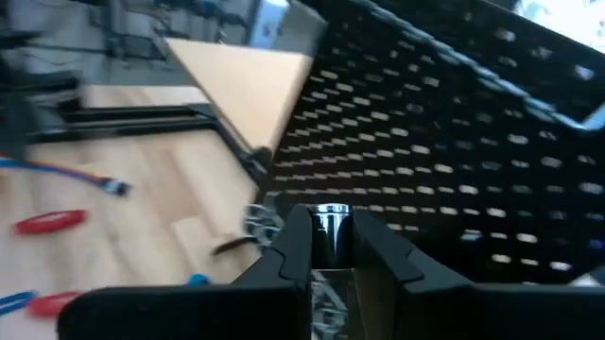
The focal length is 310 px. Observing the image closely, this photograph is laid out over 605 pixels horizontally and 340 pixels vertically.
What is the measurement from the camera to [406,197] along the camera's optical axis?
11.12 inches

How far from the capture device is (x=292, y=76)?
1203 mm

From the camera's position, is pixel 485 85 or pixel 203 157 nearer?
pixel 485 85

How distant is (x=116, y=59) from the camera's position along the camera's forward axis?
87.04 inches

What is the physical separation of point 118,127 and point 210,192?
0.220 m

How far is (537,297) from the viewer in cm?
3.5

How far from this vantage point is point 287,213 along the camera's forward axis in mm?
410

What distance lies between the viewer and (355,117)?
0.306 m

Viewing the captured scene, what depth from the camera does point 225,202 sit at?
565 mm

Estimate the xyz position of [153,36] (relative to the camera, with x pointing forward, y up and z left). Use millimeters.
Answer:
(2515, 1126, 1272)

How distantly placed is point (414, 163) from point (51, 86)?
1.288ft

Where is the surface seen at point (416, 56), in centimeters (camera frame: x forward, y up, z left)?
(25.1, 9.6, -9.1)

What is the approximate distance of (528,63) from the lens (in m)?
0.202

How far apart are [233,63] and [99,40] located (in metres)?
1.710

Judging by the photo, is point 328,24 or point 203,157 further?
point 203,157

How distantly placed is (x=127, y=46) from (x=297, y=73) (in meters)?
1.766

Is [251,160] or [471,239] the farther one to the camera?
[251,160]

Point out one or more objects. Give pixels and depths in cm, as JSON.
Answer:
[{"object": "peg board", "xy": [445, 150], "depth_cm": 25.0}]
